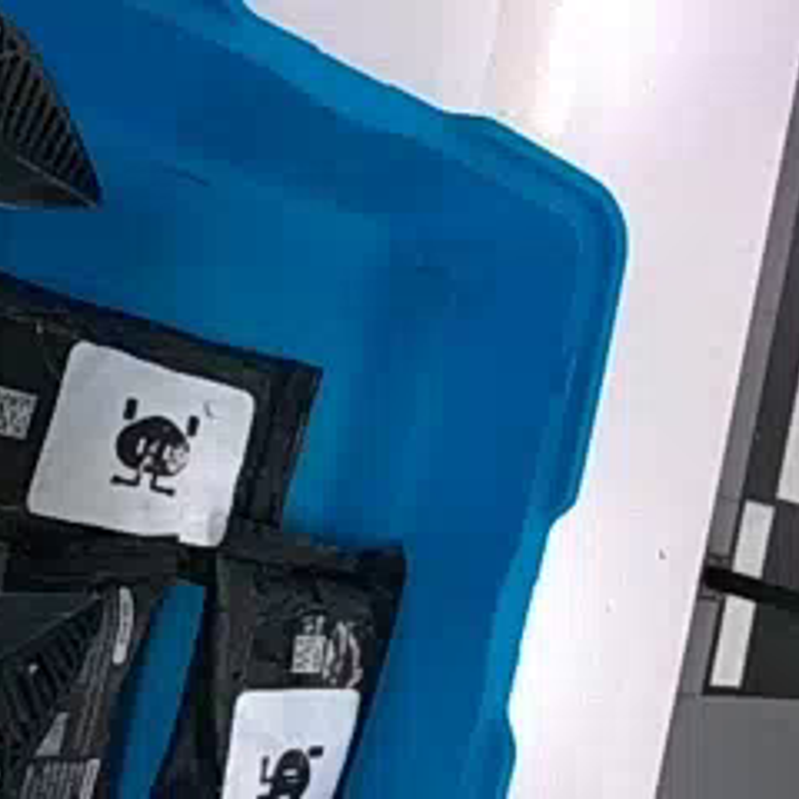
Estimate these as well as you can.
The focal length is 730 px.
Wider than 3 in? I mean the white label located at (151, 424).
Nope.

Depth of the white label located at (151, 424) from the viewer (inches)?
9.7 in.

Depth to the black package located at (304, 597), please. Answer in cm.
26.5 cm.

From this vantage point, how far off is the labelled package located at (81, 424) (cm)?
23.5 cm.

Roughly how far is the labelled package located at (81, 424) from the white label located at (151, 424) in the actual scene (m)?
0.023 m.

